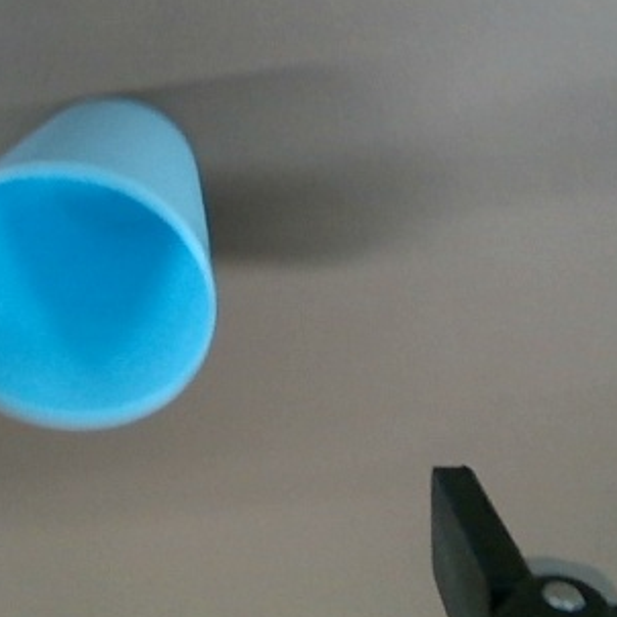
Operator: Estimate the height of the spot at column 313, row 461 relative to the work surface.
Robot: About 0.0 cm
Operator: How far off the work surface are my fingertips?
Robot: About 13.2 cm
